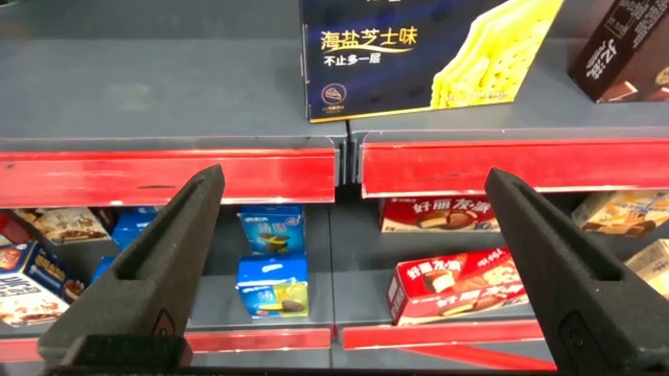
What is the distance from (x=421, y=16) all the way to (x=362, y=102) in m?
0.068

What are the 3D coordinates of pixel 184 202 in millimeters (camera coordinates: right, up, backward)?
(-44, -4, -100)

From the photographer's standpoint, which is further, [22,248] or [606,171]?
[22,248]

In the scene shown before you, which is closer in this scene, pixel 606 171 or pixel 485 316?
pixel 606 171

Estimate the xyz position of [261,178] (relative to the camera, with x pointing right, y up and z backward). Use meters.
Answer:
(-0.050, 0.006, -0.241)

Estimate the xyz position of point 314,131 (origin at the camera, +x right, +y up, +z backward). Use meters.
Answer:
(-0.014, 0.040, -0.244)

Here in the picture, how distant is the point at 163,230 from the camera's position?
9.0 centimetres

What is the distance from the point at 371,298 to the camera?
0.578m

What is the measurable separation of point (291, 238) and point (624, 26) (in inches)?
18.26

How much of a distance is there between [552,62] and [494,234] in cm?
41.8

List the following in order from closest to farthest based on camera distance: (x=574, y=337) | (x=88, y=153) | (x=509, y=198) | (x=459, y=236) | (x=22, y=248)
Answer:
(x=574, y=337) → (x=509, y=198) → (x=88, y=153) → (x=22, y=248) → (x=459, y=236)

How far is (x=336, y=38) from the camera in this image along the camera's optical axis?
0.198m

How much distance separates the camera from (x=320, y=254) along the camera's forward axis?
62.6 centimetres

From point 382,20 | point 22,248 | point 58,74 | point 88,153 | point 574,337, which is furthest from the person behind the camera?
point 22,248

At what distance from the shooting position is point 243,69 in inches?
11.35

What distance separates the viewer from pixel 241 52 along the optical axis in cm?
30.4

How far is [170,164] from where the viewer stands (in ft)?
0.771

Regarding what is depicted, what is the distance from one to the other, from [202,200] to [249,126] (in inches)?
5.93

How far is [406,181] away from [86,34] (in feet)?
1.073

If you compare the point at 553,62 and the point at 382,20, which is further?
the point at 553,62

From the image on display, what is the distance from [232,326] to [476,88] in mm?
486

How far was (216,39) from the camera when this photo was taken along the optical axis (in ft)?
1.040

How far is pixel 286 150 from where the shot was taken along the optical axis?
23.6 centimetres
